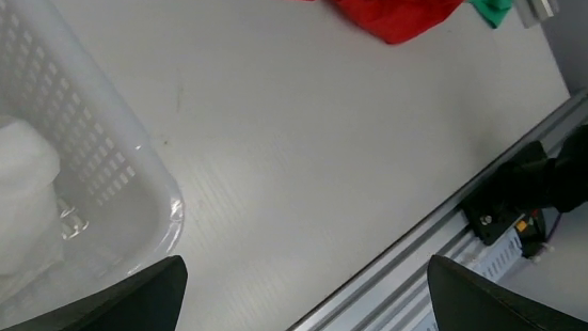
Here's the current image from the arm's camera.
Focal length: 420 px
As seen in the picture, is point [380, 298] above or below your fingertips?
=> below
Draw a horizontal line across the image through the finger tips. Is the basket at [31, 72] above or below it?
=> above
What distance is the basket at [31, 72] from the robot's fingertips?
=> 22.4 cm
